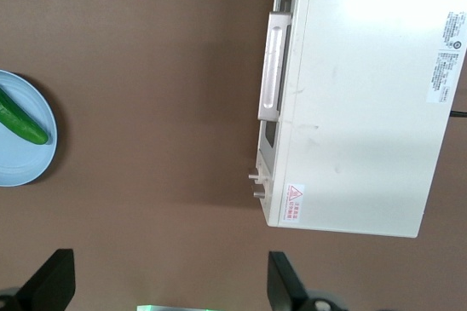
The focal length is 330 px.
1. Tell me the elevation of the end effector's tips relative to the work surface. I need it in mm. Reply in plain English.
The tips are 474 mm up.
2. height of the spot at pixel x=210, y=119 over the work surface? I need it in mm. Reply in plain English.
It's 0 mm up.
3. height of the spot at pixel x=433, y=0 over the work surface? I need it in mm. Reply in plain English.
Its height is 209 mm.
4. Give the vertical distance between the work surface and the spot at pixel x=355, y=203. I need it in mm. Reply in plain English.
It's 208 mm up.
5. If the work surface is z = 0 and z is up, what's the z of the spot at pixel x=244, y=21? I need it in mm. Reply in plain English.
Its height is 0 mm.
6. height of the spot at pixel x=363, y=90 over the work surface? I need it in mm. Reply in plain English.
Its height is 209 mm.
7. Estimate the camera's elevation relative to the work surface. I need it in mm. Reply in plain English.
It's 610 mm up.
